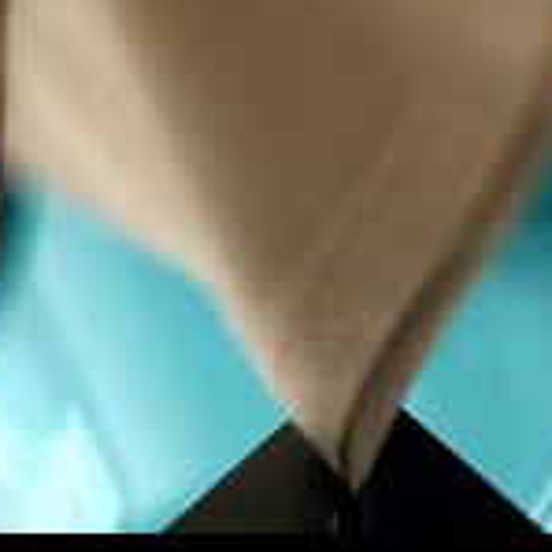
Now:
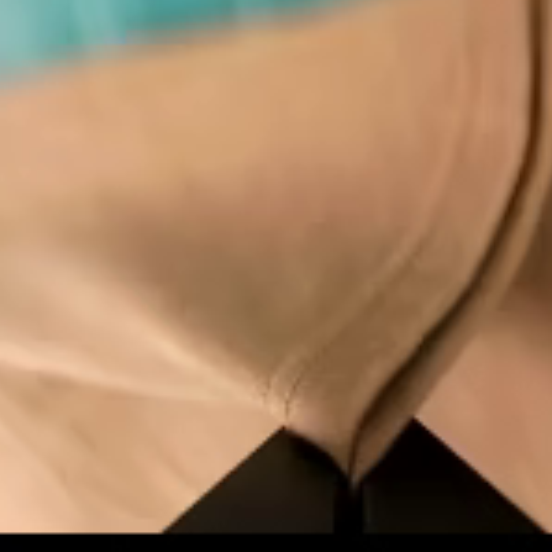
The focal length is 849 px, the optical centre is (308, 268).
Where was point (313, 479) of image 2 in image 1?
on the gripper
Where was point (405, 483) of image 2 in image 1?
on the gripper
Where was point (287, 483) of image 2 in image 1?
on the gripper
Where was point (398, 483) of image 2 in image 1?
on the gripper
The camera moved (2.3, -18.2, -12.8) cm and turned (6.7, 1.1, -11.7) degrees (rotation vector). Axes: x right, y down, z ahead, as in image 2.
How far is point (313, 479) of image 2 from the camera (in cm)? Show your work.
Match in image 1: it moves with the camera, so can't triangulate
Depth by eye ≈ 14.4 cm
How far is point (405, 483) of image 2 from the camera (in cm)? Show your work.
Match in image 1: it moves with the camera, so can't triangulate
Depth by eye ≈ 14.0 cm
